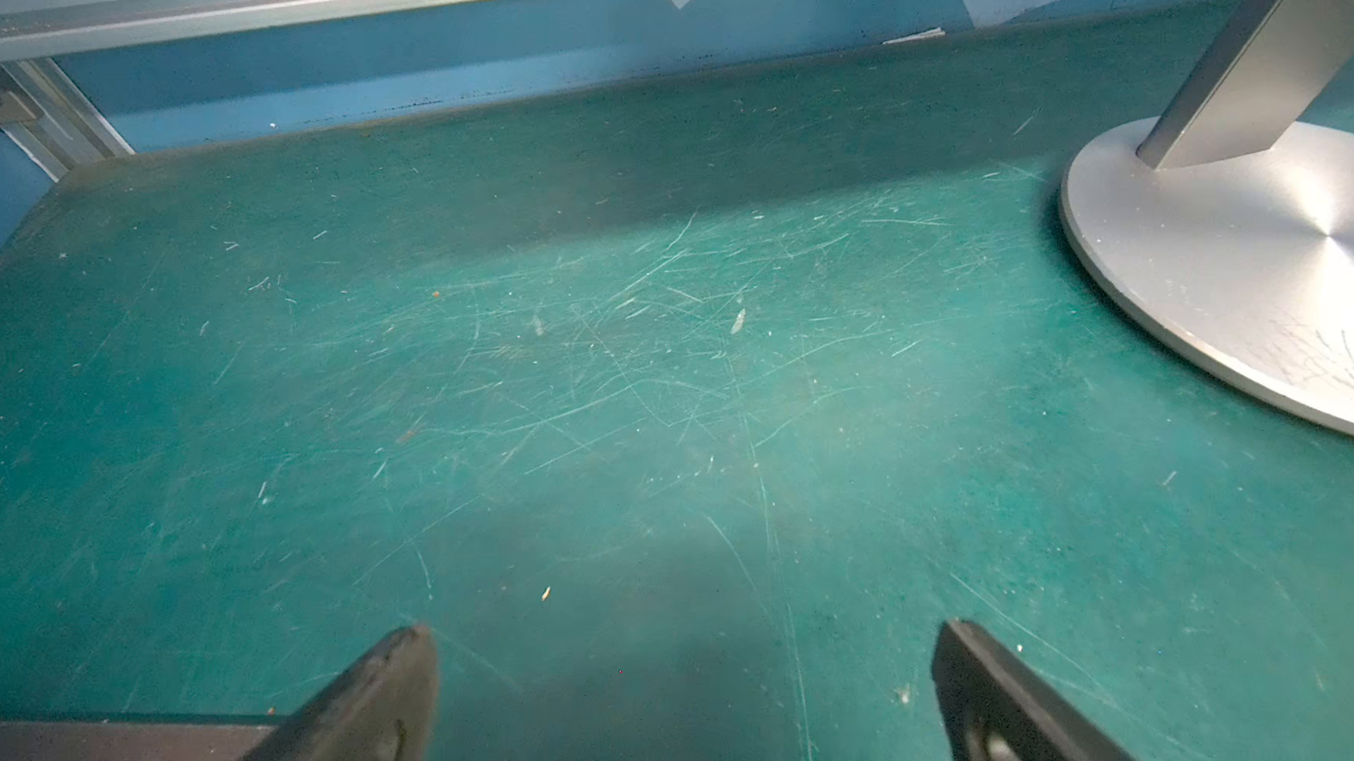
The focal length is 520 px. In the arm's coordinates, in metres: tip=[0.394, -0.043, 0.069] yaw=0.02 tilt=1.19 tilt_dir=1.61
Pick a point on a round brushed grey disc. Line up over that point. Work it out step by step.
Round brushed grey disc: at (1271, 256)
Spot straight below the gripper: (700, 682)
Offset right in the picture ≈ 0.234 m
Offset up in the picture ≈ 0.134 m
Picture right, in the arm's axes = (cos(yaw), sin(yaw)) = (cos(0.02), sin(0.02)) = (1.000, 0.020)
Picture up, in the arm's axes = (-sin(yaw), cos(yaw)) = (-0.020, 1.000)
Move = offset right * picture right + offset up * picture up = 0.234 * (1.000, 0.020) + 0.134 * (-0.020, 1.000) = (0.231, 0.139) m
New position = tip + move = (0.394, -0.043) + (0.231, 0.139) = (0.625, 0.096) m
Length of the move = sqrt(0.231^2 + 0.139^2) = 0.270 m
Lined up before the move (within 0.02 m)? 0.270 >= 0.02, so no
